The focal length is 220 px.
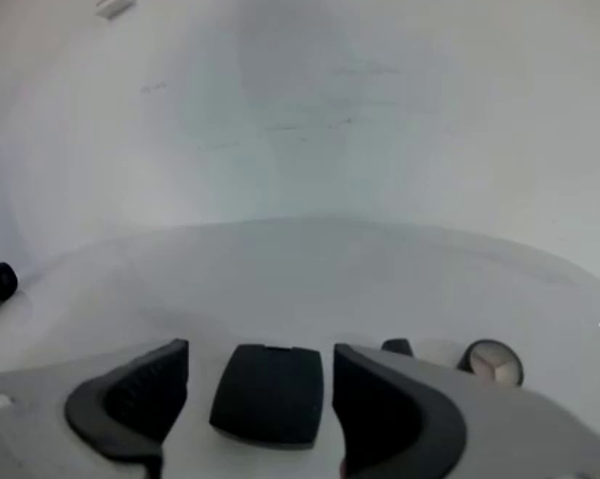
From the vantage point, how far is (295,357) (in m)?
0.135

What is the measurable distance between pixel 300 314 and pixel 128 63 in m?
0.590

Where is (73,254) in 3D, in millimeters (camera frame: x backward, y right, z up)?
(-363, -546, -41)

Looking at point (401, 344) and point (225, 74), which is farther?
point (225, 74)

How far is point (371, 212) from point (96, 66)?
71.8cm

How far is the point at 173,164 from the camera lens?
0.406m

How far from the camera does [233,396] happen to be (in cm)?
10.6

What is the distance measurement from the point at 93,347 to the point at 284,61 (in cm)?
50.5

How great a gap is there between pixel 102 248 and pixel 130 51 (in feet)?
1.508

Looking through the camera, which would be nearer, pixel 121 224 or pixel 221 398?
pixel 221 398

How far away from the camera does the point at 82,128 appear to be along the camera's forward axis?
357 mm

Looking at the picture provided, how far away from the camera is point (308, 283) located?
255mm

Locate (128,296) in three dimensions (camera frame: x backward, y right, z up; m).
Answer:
(-0.234, -0.227, -0.080)

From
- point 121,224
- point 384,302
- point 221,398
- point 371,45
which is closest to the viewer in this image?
point 221,398

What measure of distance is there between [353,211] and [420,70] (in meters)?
0.294

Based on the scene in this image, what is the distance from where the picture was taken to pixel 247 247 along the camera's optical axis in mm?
346

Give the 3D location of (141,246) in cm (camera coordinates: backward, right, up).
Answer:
(-38.3, -32.8, -1.5)

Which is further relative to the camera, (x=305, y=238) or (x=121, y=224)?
(x=121, y=224)

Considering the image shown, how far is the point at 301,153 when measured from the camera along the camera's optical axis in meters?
0.395

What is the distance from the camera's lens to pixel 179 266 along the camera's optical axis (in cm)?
30.2

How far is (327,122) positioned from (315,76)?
8.6cm

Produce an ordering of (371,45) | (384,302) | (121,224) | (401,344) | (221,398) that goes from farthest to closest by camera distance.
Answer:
(121,224) > (371,45) > (384,302) > (401,344) > (221,398)

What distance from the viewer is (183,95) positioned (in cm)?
34.5
